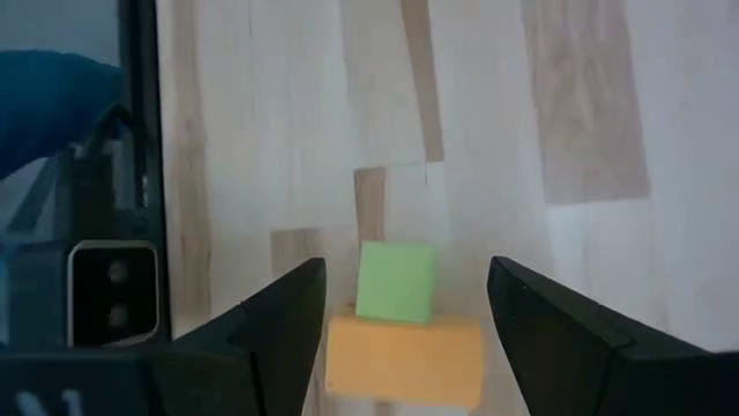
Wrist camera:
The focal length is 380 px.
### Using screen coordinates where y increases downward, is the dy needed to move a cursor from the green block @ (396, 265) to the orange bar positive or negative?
positive

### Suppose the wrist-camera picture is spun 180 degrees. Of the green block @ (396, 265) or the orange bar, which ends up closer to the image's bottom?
the green block

